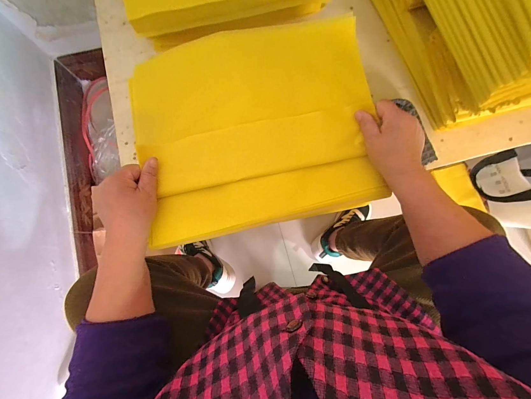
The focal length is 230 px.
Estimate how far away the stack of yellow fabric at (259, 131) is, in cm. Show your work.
Edge pixels: (135, 150), (372, 102)
Physical size ≈ 36.1 cm
Size in pixels = √((372 − 135)² + (150 − 102)²) = 242 px
Depth = focal length × physical size ÷ size in pixels = 230 × 36.1 ÷ 242 = 34.3 cm
